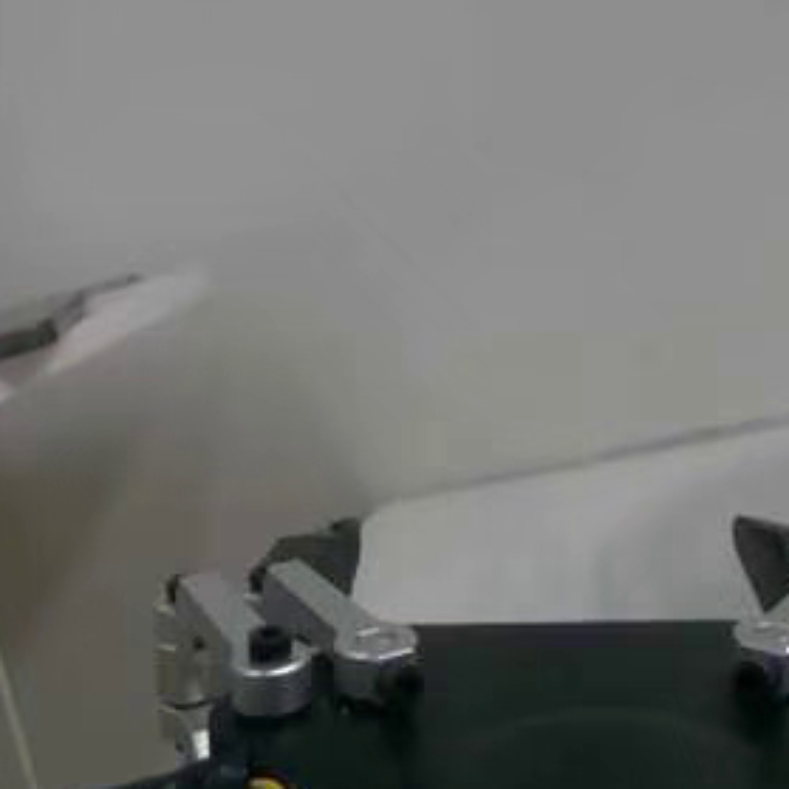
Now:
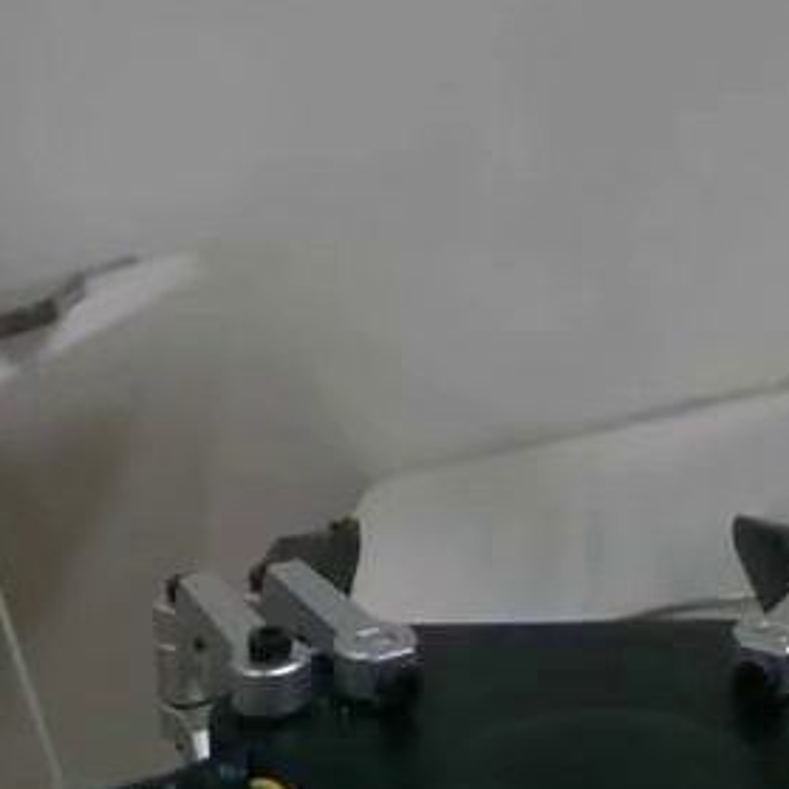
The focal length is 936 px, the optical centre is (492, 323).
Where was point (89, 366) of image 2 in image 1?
[89, 382]
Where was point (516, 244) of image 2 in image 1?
[525, 268]
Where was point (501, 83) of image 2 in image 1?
[514, 105]
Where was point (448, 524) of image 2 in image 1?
[451, 553]
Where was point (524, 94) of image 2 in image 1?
[536, 117]
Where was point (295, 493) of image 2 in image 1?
[295, 516]
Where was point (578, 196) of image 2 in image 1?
[589, 221]
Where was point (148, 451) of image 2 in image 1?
[147, 469]
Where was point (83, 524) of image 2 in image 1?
[79, 543]
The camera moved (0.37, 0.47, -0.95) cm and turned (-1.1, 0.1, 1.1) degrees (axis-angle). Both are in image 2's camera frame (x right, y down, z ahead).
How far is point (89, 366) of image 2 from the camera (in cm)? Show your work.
Same point in image 1: (89, 382)
Lens distortion: small
With the camera's turn undone = (89, 382) rotated by (1.1, -0.1, -1.1) degrees = (89, 372)
Shift in y = 372 - 366 = 6 px, too small to triangulate
Depth by eye ≈ 74.3 cm
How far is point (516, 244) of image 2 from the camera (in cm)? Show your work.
Same point in image 1: (525, 268)
Lens distortion: small
With the camera's turn undone = (525, 268) rotated by (1.1, -0.1, -1.1) degrees = (522, 249)
Shift in x = 522 - 516 = 6 px, too small to triangulate
Depth by eye ≈ 68.0 cm
